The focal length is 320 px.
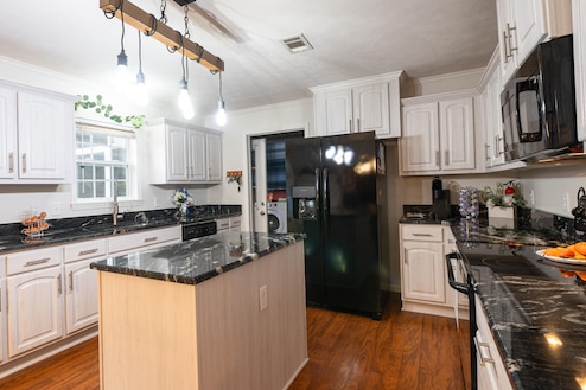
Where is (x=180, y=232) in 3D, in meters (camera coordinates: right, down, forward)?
(-1.32, 0.44, 3.70)

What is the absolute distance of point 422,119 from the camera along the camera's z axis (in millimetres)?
3534

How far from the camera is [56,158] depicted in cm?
273

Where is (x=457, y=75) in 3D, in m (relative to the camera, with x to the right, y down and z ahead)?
(1.76, -1.31, 3.67)

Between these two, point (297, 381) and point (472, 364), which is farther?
point (297, 381)

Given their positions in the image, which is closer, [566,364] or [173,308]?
[566,364]

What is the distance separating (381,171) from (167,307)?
8.81 feet

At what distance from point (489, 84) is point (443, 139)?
0.79m

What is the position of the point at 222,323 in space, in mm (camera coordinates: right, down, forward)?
(-334, 593, 1503)

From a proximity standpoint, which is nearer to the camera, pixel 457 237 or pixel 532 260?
pixel 532 260

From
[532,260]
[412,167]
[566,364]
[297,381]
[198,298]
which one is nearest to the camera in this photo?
[566,364]

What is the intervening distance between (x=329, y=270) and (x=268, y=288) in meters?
1.65

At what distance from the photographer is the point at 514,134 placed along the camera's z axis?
1.79m

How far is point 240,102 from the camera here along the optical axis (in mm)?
4366

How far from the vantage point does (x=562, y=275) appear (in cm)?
139

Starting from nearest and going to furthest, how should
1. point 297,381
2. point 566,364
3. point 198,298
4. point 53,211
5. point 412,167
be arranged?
point 566,364 → point 198,298 → point 297,381 → point 53,211 → point 412,167

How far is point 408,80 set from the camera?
3796 mm

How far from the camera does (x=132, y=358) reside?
1.48m

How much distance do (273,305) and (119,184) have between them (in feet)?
9.27

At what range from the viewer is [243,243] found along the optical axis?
2008 millimetres

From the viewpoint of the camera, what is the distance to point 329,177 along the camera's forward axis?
3425mm

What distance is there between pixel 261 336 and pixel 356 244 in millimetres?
1745

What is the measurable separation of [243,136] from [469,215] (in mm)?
3028
